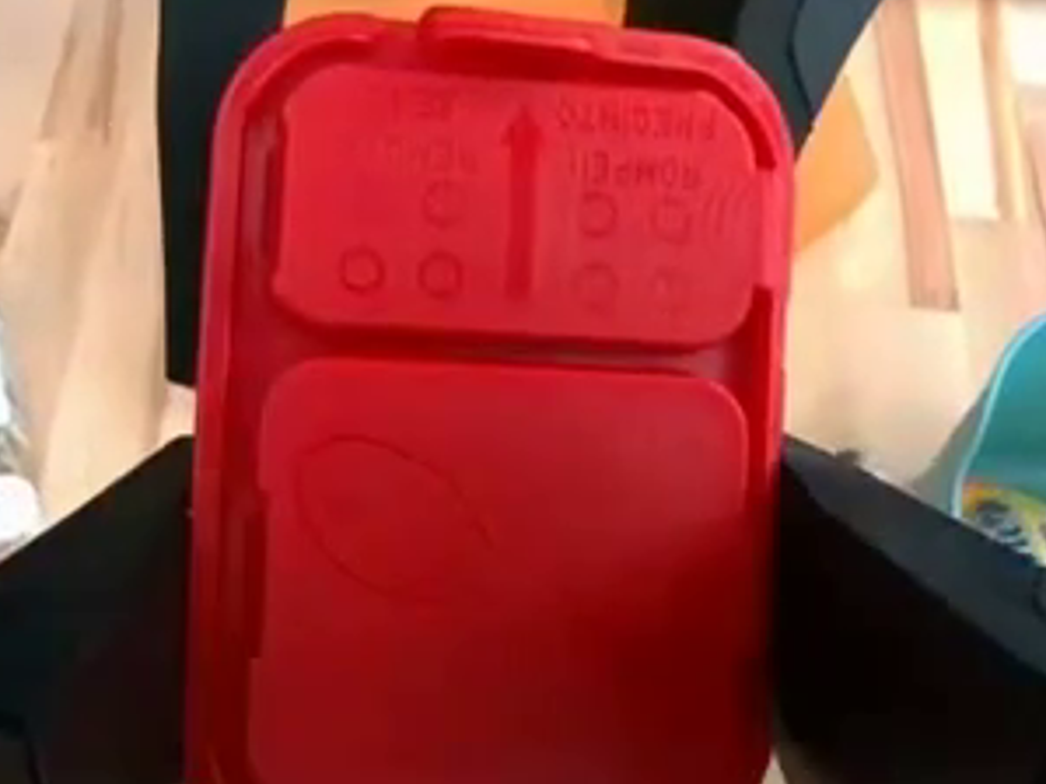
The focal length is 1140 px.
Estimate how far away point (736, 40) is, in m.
0.109
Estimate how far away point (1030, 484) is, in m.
0.471
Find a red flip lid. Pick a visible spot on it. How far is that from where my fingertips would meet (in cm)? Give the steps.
Where the fingertips would meet: pixel (494, 496), depth ≈ 10.9 cm
Red flip lid: pixel (502, 197), depth ≈ 8.8 cm
Forward = object depth - fingertip depth = 8.8 - 10.9 = -2.1 cm
Right of the fingertips ≈ -0.1 cm
Down from the fingertips ≈ -2.6 cm
Straight-line distance = √(forward² + right² + down²) = √((-2.1)² + (-0.1)² + (-2.6)²) = 3.3 cm
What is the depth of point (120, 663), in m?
0.076
